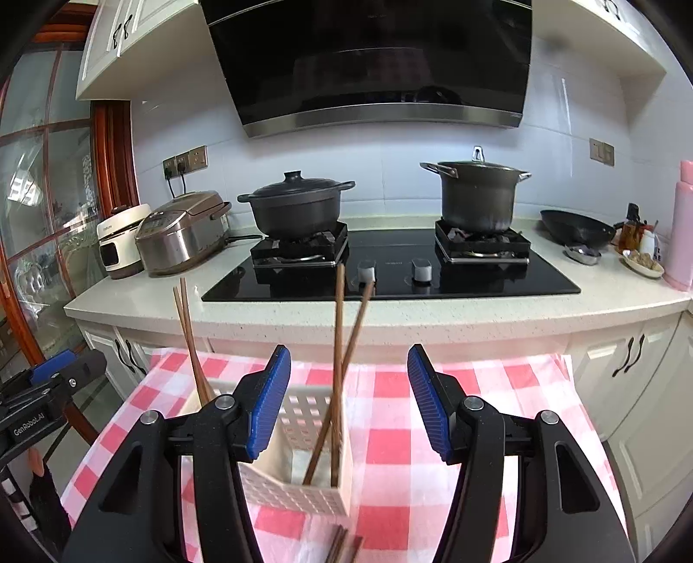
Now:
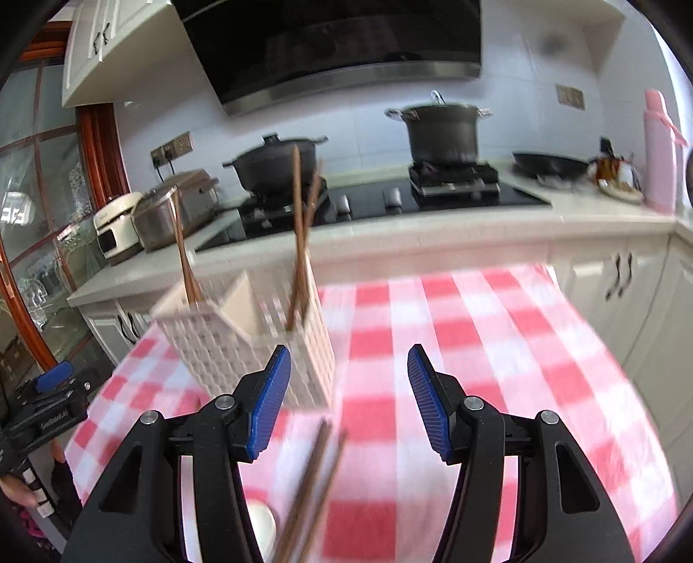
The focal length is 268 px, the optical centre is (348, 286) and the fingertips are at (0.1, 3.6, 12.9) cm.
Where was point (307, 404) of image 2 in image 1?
[326, 512]
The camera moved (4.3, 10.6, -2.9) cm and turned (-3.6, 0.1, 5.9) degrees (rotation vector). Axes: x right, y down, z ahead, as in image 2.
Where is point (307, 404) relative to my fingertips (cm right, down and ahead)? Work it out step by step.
Match in image 1: (326, 512)
Lens distortion: too large to triangulate
Estimated depth: about 25.2 cm
Right of the camera: about -4.1 cm
Down from the camera: about 12.0 cm
Offset = (right, down, depth) - fingertips = (-4.1, 12.0, 25.2) - (0.1, 3.6, 12.9) = (-4.2, 8.4, 12.3) cm
Between the fingers? no
